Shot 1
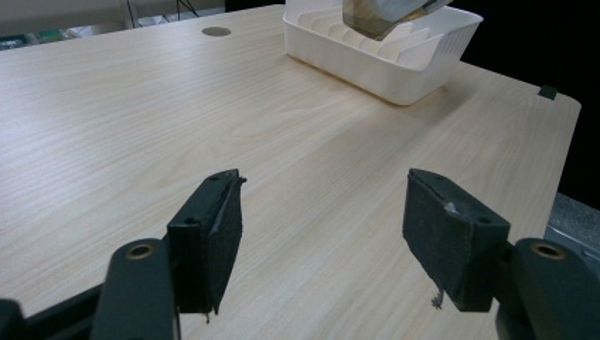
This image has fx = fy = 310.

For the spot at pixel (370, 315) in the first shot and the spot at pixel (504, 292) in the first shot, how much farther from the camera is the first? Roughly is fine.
approximately 11cm
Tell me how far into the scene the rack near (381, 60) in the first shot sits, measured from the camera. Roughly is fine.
approximately 35cm
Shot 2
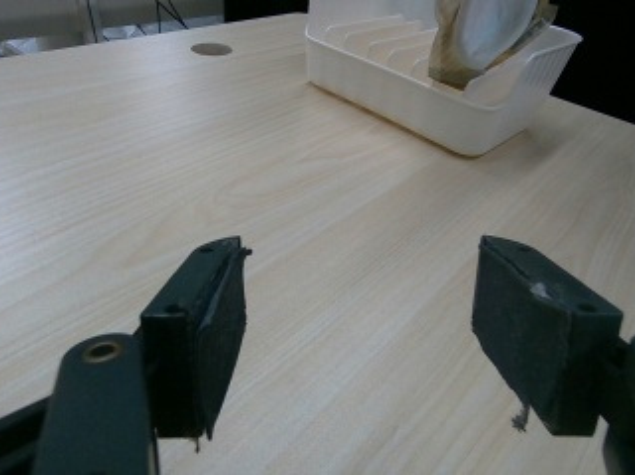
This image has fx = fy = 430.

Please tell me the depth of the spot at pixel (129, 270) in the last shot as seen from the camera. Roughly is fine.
approximately 24cm
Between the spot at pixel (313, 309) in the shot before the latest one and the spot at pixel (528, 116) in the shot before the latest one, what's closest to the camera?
the spot at pixel (313, 309) in the shot before the latest one
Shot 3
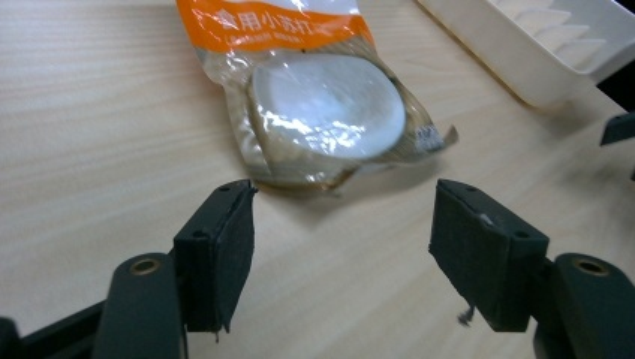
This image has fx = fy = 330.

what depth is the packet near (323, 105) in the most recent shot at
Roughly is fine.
approximately 18cm
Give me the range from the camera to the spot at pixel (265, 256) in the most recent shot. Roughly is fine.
approximately 14cm
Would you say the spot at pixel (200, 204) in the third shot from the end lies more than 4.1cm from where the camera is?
yep
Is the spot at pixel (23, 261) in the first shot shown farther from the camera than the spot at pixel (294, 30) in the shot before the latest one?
nope
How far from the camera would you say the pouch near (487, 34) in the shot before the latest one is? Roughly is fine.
approximately 33cm
